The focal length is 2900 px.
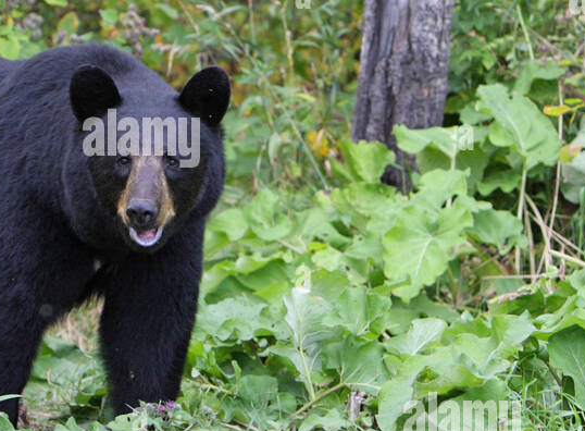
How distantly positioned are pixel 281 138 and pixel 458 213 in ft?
8.18

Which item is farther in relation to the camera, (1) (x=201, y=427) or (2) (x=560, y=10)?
(2) (x=560, y=10)

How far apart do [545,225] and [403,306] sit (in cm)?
121

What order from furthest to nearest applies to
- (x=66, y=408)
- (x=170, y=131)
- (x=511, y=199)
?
(x=511, y=199) → (x=66, y=408) → (x=170, y=131)

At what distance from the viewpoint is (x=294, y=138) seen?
13.7m

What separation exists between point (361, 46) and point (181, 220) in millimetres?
4646

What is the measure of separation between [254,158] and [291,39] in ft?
2.71

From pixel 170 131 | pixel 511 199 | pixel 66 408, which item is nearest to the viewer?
pixel 170 131

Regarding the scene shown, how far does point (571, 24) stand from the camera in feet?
42.8

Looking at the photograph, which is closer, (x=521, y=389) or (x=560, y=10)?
(x=521, y=389)

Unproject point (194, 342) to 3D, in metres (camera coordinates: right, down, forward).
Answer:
(-0.36, 0.46, 10.53)

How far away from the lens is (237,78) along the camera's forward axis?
13765 millimetres

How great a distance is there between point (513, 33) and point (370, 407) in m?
4.11

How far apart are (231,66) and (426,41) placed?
3851mm

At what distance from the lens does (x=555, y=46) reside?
13.0m

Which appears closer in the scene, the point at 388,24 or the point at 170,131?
the point at 170,131

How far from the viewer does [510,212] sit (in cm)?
1221

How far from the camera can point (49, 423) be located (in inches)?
399

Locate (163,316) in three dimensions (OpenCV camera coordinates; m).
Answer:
(-0.40, 0.31, 9.09)

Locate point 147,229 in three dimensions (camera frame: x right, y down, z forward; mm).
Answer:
(-418, 39, 8365)

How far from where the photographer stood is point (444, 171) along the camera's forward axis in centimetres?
1187

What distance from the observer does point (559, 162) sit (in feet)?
39.9

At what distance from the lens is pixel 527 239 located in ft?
39.3
